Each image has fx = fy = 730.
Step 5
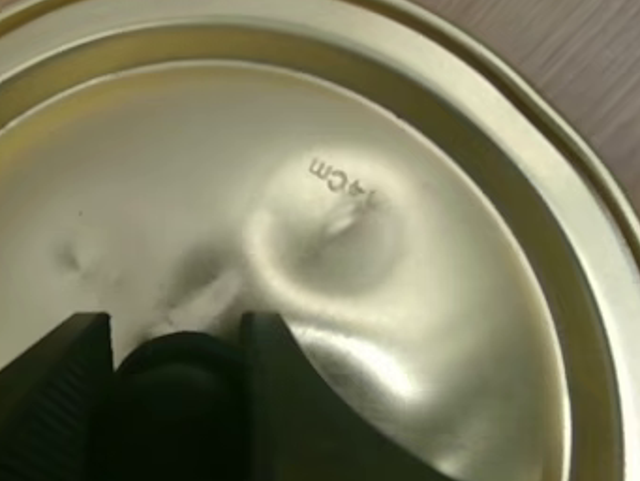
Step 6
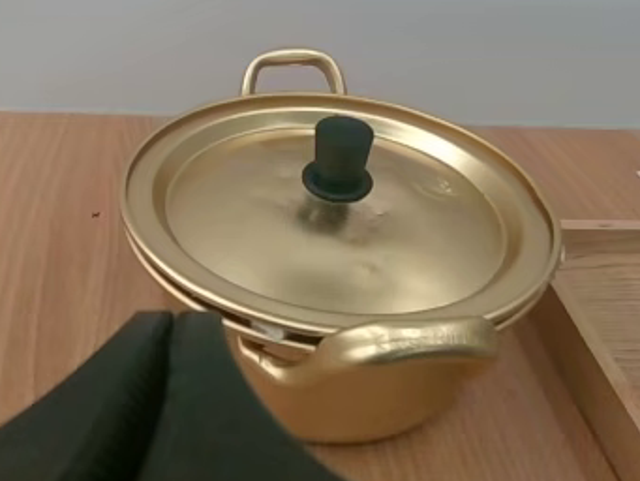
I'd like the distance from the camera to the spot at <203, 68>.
0.462 m, roughly.
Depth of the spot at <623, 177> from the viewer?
Estimated at 0.477 m.
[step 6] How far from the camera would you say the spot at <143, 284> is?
Somewhere near 0.342 m.
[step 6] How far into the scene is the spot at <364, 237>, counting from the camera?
Its depth is about 0.267 m.
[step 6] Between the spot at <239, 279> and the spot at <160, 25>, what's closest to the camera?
The nearer one is the spot at <239, 279>.
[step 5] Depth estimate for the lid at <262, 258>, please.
Roughly 0.141 m.
